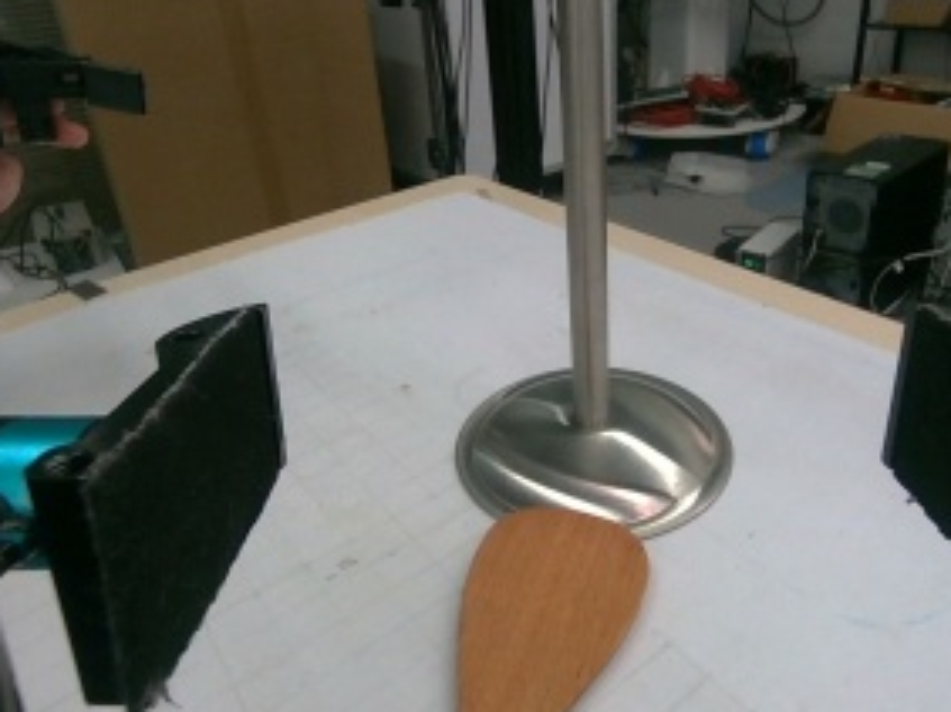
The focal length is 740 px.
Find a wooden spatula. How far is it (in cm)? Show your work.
Position in the image: (558, 575)
Opposite edges: (463, 612), (635, 612)
Size in the image = 635 - 463 = 172 px
Actual size ≈ 6.9 cm
Depth = focal length · actual size / size in the image = 740 · 6.9 / 172 = 29.7 cm
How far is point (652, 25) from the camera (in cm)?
319.1
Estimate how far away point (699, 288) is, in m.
0.558
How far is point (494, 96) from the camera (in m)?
1.465
